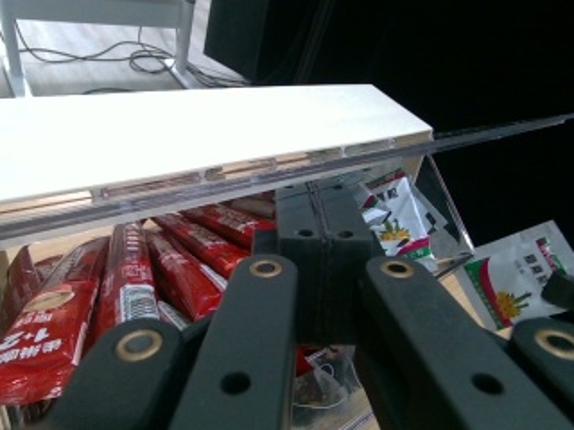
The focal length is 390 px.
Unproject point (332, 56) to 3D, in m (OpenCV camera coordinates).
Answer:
(0.184, -0.641, 1.571)

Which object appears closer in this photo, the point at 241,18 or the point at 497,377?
the point at 497,377

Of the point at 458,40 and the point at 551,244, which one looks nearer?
the point at 551,244

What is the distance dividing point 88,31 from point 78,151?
249.1 centimetres

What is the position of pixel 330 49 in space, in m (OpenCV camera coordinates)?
(0.176, -0.667, 1.562)

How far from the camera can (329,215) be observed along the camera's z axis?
0.337 ft

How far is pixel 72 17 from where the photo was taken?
161.5cm

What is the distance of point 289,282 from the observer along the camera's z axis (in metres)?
0.073

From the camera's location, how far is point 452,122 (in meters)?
1.294

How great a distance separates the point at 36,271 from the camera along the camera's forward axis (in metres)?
0.180

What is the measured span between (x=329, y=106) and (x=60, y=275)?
0.594 feet

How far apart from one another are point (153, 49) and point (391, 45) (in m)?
1.472

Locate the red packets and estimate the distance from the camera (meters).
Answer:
[126, 278], 0.149 meters

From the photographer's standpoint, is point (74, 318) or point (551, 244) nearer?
point (74, 318)

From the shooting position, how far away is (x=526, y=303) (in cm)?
29.7

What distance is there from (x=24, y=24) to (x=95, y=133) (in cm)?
245.4

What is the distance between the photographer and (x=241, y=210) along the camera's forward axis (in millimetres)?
227

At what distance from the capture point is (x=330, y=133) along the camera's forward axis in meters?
0.228
